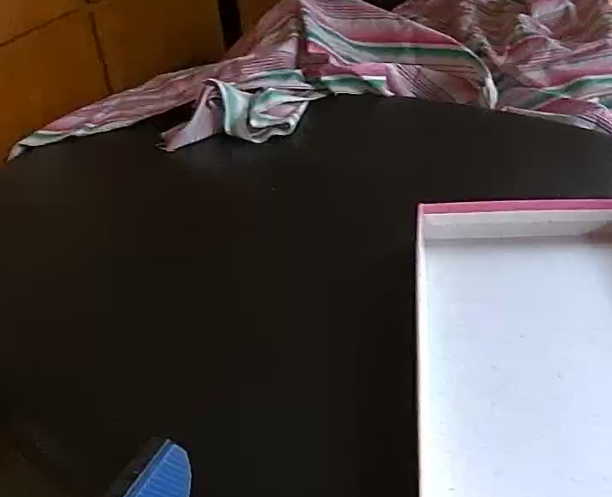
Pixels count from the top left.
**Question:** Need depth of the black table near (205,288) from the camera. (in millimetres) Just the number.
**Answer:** 403

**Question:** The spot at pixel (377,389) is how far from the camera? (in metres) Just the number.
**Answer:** 0.298

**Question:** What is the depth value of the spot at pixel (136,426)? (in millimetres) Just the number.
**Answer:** 308

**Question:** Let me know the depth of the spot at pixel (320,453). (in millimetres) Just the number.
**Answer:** 271

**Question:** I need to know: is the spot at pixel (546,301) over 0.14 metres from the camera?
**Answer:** Yep.

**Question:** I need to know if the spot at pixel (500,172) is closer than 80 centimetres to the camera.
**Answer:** Yep.

